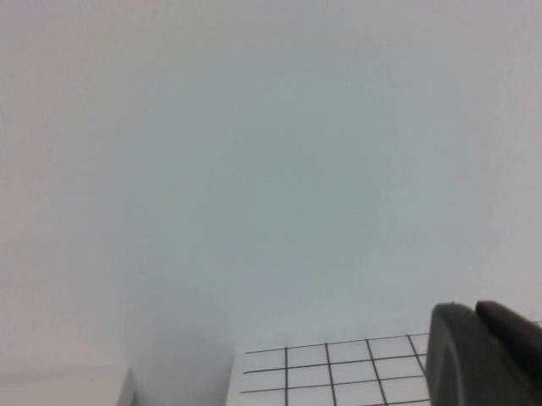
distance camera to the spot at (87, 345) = 19.6 inches.
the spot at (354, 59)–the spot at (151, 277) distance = 10.6 inches.
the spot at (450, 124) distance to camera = 17.6 inches.
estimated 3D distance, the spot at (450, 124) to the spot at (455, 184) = 2.2 inches.
